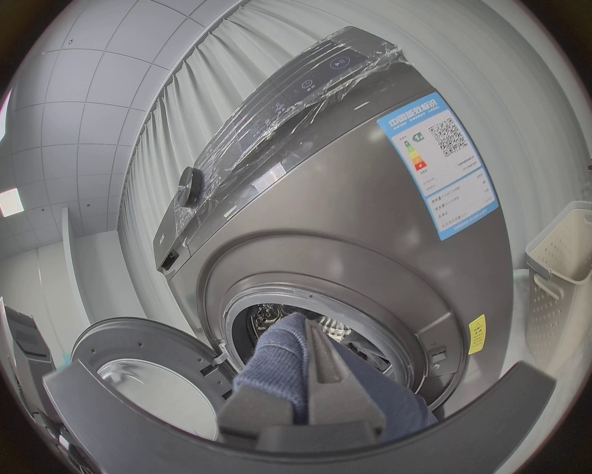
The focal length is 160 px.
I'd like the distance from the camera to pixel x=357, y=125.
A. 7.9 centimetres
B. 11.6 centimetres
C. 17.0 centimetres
B.
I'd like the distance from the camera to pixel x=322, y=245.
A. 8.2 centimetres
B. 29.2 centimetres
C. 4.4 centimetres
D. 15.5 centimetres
D.
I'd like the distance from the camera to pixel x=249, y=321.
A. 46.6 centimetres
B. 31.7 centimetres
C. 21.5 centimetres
B.
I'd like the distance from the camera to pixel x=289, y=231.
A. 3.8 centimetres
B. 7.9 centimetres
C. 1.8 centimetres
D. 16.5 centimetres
D.
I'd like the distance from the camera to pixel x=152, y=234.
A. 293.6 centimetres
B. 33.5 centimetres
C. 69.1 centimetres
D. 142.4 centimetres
D.
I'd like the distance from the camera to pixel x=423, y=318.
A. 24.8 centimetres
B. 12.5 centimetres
B.
